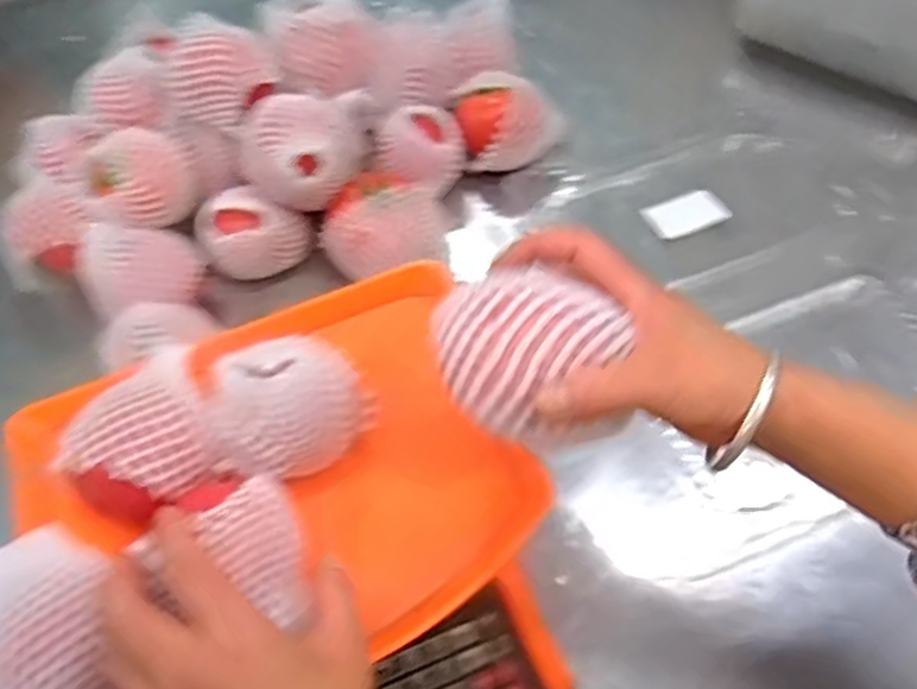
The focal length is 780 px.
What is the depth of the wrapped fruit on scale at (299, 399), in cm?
43.8
